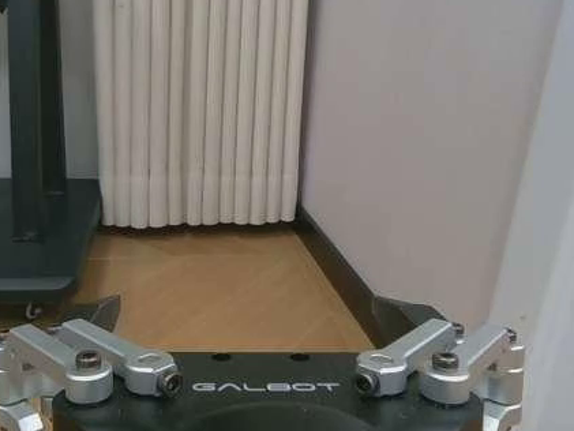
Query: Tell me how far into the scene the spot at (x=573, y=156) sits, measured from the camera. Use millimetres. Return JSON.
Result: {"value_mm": 421}
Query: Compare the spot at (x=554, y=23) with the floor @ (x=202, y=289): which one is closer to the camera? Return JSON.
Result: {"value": "spot at (x=554, y=23)"}
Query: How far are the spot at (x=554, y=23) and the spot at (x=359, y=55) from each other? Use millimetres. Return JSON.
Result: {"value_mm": 383}
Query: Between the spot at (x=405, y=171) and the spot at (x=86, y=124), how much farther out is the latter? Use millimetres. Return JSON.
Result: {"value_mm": 353}
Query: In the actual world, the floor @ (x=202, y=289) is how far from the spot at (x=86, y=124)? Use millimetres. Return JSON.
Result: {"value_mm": 447}
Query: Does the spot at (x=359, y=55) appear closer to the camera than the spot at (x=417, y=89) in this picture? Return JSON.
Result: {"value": false}
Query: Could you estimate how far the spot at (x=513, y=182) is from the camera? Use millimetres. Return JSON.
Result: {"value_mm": 499}
